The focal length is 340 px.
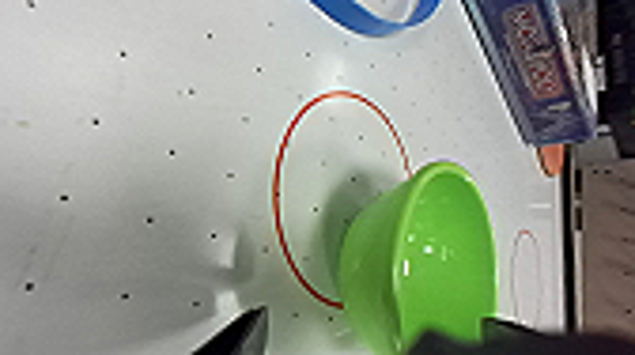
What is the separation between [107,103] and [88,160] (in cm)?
2.0

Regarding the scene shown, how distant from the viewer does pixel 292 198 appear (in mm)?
165

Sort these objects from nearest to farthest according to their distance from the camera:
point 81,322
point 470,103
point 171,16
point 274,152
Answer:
1. point 81,322
2. point 171,16
3. point 274,152
4. point 470,103

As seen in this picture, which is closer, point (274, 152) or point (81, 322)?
point (81, 322)

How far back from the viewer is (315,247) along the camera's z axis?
0.173m

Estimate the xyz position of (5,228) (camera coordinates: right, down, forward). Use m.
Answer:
(-0.084, 0.014, 0.092)

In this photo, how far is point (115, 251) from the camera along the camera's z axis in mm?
110

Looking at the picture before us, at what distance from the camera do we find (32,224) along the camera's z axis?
96mm

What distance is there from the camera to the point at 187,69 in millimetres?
132

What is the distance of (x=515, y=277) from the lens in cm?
38.7

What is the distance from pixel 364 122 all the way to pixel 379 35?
6.0cm

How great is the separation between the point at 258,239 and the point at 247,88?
67mm

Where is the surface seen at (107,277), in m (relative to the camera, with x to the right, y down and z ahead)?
(-0.066, 0.032, 0.108)

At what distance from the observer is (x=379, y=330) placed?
0.442 ft

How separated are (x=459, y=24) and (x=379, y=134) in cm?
18.8

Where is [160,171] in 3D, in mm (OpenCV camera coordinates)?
(-56, -2, 122)

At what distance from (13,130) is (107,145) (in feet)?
0.076

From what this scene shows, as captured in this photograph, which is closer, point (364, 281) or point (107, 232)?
point (107, 232)

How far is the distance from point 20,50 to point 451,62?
0.304 metres

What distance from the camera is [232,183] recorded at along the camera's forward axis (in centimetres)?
14.2

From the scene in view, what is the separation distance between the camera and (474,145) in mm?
331

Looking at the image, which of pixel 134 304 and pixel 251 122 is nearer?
pixel 134 304

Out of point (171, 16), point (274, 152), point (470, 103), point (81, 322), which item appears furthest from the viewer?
point (470, 103)
